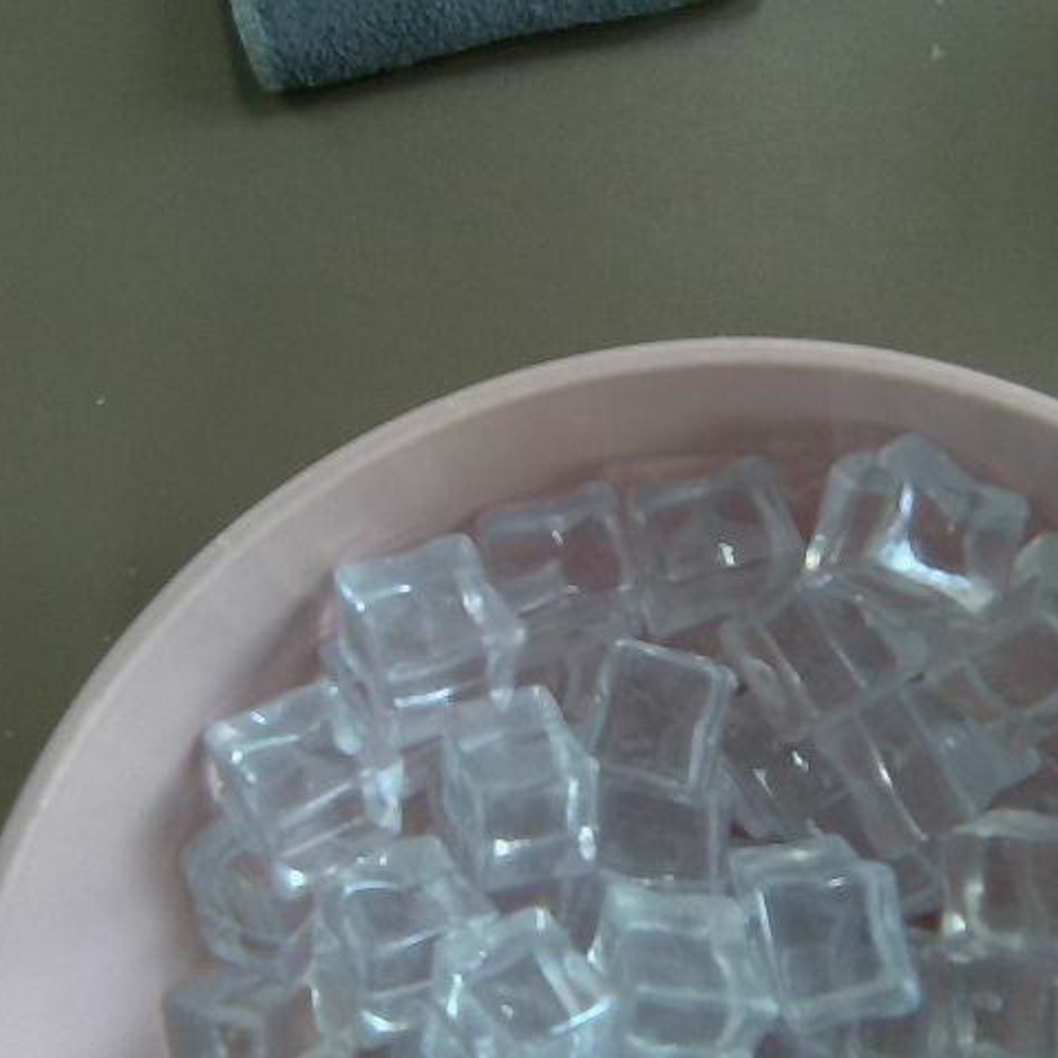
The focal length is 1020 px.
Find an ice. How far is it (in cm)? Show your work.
Location: (716, 542)
Edges: (640, 564), (795, 525)
Span in the image = sqrt((795 - 640)**2 + (564 - 525)**2) = 160 px
Physical span ~ 2.5 cm
Depth = focal length * physical span / span in the image = 1020 * 2.5 / 160 = 15.9 cm
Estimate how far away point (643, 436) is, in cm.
14.9
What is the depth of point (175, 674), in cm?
13.7
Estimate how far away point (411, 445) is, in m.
0.130
